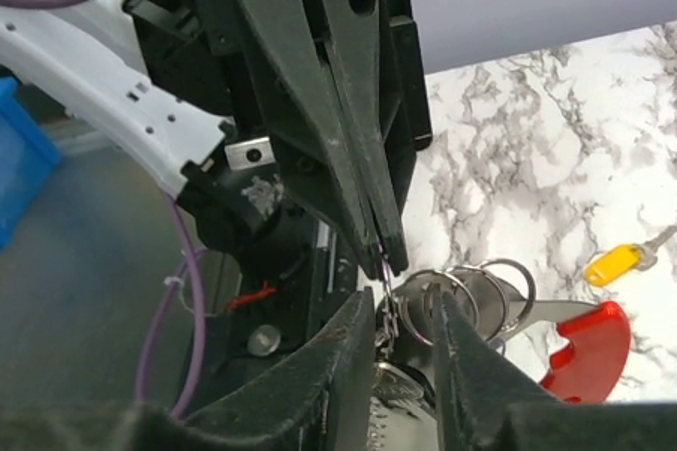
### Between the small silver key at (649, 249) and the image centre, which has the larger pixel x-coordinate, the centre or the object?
the object

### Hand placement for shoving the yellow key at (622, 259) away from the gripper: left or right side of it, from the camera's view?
left

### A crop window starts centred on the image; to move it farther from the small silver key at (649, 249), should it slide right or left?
left

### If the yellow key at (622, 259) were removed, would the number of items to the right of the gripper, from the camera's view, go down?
yes

